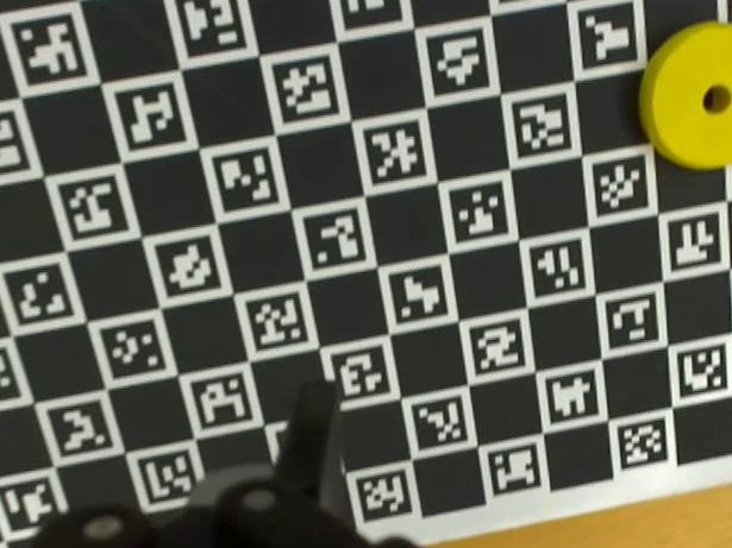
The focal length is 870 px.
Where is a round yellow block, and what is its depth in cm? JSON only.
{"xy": [713, 69], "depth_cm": 22.4}
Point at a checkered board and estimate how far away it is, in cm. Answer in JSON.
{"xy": [148, 140], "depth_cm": 22.4}
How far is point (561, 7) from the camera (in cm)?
22.5
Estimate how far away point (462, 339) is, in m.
0.249
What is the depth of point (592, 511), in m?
0.278
